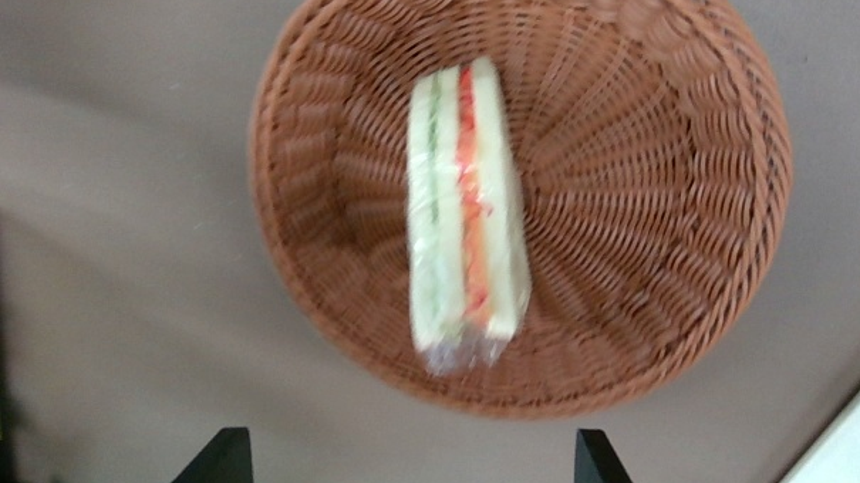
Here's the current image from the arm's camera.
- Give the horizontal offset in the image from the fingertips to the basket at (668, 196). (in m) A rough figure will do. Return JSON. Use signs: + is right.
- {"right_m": 0.14}
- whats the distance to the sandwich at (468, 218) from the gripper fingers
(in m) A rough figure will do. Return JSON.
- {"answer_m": 0.13}
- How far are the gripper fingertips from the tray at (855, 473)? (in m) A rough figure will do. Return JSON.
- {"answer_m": 0.40}
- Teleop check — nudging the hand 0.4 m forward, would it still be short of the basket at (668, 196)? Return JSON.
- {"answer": false}
